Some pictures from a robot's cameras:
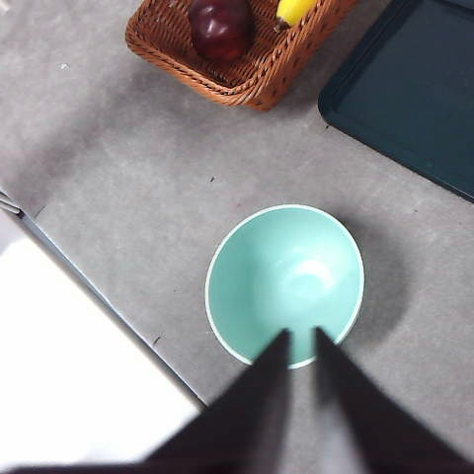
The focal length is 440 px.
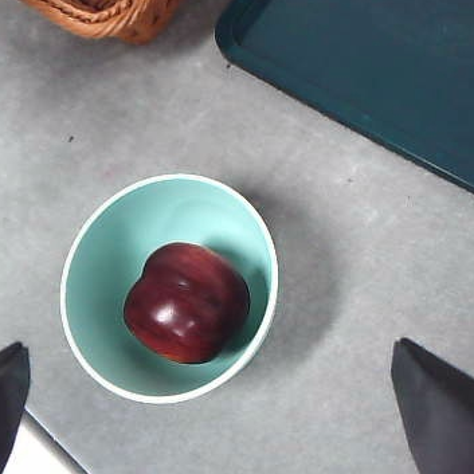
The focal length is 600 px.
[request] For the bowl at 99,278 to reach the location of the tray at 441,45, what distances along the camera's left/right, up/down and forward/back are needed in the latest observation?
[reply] right 20.2 centimeters, up 13.8 centimeters, forward 2.1 centimeters
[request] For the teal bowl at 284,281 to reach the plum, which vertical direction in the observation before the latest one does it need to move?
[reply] up
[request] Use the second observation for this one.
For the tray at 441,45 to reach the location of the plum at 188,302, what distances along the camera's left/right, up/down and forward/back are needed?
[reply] left 15.0 centimeters, down 14.6 centimeters, back 6.1 centimeters
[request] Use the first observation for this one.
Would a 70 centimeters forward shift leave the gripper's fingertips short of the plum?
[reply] no
